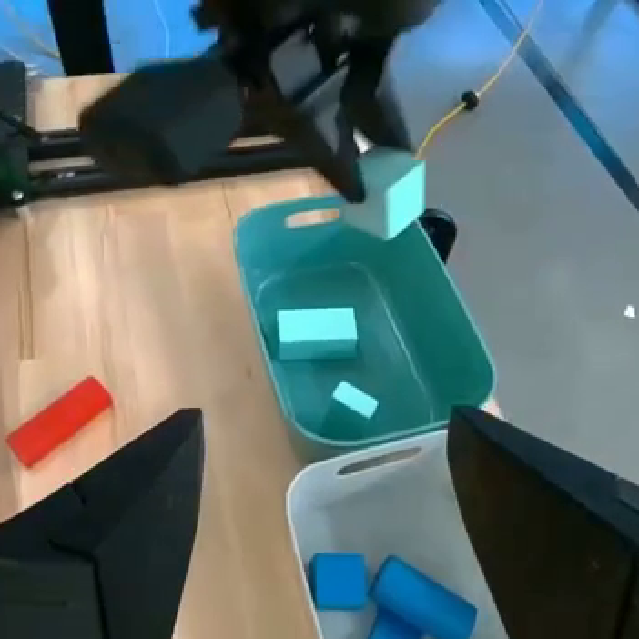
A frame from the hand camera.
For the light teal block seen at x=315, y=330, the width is 3.7 centimetres.
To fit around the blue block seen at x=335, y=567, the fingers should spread 3.5 centimetres.
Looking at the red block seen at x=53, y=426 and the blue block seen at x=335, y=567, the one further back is the red block.
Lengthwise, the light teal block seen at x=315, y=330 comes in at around 5.9 centimetres.
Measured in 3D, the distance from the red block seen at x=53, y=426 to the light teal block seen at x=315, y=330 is 20.4 centimetres.
